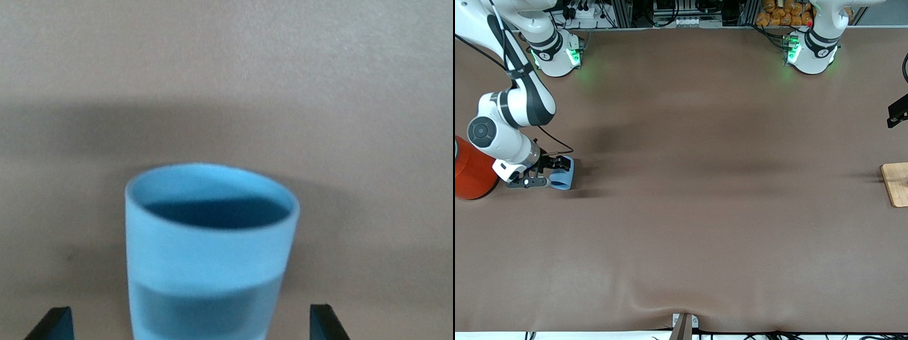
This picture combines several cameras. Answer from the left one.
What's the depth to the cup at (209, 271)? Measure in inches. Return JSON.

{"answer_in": 6.2}

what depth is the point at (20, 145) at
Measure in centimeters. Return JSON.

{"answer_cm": 20.9}

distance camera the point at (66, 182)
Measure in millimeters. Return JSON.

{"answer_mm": 213}

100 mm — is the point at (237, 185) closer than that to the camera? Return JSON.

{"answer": false}

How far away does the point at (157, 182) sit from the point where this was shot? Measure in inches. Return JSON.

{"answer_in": 7.8}

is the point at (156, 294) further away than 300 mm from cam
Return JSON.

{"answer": false}

